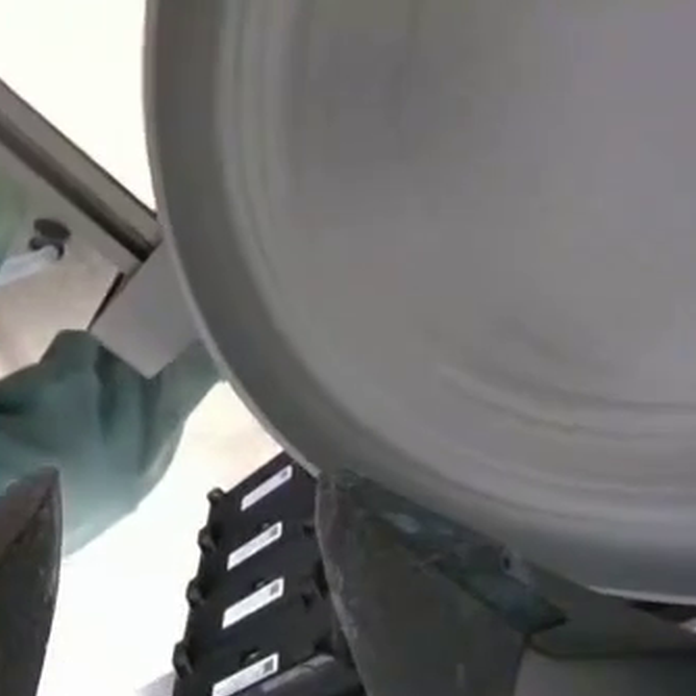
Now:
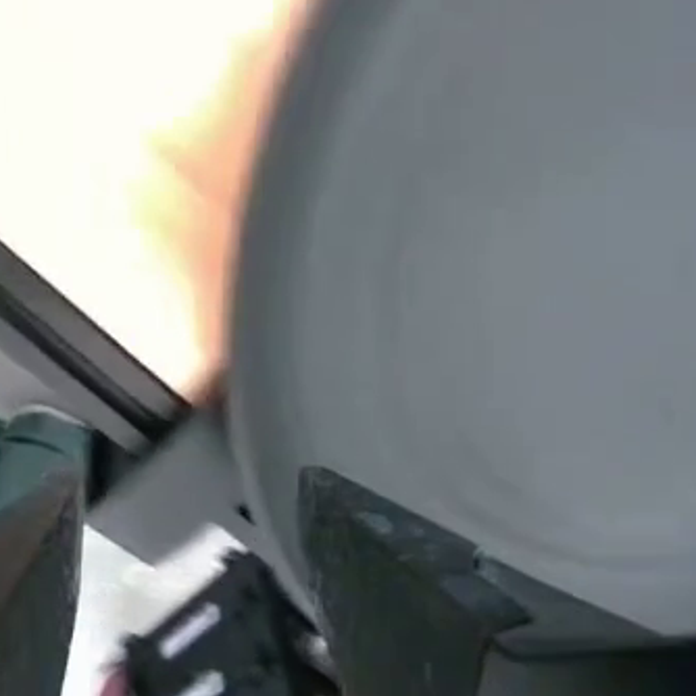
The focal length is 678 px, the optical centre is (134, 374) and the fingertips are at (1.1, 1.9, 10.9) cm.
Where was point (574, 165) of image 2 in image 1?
out of view
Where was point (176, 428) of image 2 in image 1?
[156, 248]
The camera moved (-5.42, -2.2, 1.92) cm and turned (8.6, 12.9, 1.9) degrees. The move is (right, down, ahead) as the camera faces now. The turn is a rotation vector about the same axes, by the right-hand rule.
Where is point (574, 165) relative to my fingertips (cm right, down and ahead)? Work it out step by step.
Same point in image 1: out of view, so can't triangulate
Depth by eye ≈ 14.5 cm
Right of the camera = (x - centre x) * depth / focal length = (574 - 134) * 14.5 / 678 = 9.4 cm
Down from the camera = (y - centre y) * depth / focal length = (165 - 374) * 14.5 / 678 = -4.5 cm
Offset = (right, down, depth) - fingertips = (9.4, -4.5, 14.5) - (1.1, 1.9, 10.9) = (8.3, -6.4, 3.6) cm
Is that point where the fingertips would close? no
